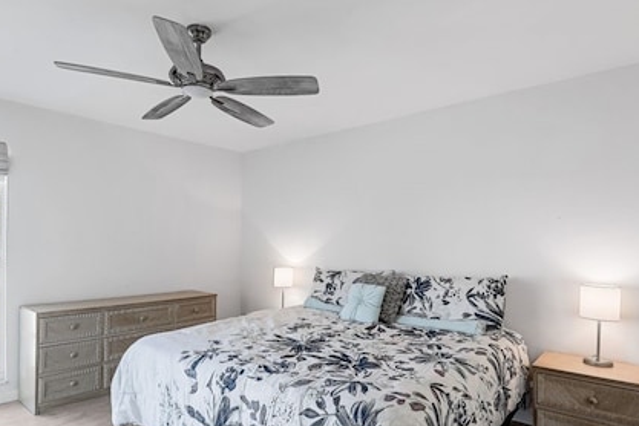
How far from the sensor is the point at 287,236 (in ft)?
15.6

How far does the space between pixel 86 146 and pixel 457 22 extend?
3.32 metres

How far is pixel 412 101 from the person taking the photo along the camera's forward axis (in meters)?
3.58

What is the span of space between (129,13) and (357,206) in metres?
2.60

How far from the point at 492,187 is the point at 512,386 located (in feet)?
5.11

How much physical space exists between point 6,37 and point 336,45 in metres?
1.93

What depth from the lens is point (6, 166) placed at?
11.0ft

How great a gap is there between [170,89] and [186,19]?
103cm

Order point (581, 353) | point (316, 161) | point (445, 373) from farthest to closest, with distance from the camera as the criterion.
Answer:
point (316, 161) > point (581, 353) > point (445, 373)

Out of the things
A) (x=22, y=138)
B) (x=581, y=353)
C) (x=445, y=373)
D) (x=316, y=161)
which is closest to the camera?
(x=445, y=373)

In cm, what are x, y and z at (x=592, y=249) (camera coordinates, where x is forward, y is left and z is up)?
(293, -189, -27)

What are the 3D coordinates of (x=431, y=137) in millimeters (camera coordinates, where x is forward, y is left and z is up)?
(3764, -982, 651)

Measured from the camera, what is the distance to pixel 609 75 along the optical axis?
9.80ft

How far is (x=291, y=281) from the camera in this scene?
4423 millimetres

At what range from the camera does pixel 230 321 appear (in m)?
3.07

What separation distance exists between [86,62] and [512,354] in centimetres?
337

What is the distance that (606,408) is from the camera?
2378 millimetres

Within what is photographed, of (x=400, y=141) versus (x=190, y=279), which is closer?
(x=400, y=141)

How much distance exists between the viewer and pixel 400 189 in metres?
3.91

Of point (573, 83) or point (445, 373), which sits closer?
point (445, 373)

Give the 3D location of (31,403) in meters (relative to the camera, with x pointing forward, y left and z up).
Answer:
(3.01, 2.26, -1.50)

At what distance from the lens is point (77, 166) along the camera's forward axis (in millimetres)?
3781

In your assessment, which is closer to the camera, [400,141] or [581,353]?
[581,353]
